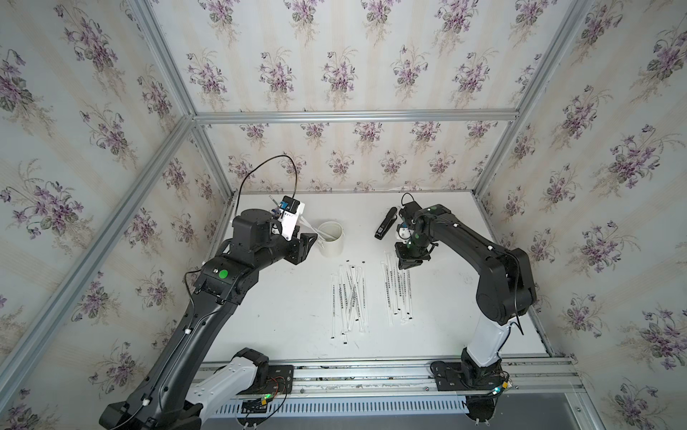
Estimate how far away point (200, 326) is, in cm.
40.8
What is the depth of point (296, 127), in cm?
103.0
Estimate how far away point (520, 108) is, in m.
0.95
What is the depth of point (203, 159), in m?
1.07
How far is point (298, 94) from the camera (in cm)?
93.2
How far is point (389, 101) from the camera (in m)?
0.96
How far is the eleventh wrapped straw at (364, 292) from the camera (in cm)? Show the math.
Opposite edges: (362, 261), (367, 323)
Real size: about 22.3 cm
Size in the image = sqrt((367 - 362)^2 + (323 - 261)^2) = 62 px
Focal length: about 260 px
Distance = focal length * real size / size in the image = 260 * 22.3 / 62 = 93.5 cm
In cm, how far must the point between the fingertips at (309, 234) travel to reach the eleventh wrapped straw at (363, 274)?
35.9
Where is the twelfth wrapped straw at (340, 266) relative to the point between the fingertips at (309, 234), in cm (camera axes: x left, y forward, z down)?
-7.3, 30.5, 14.1
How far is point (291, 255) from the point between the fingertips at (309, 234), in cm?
10.1
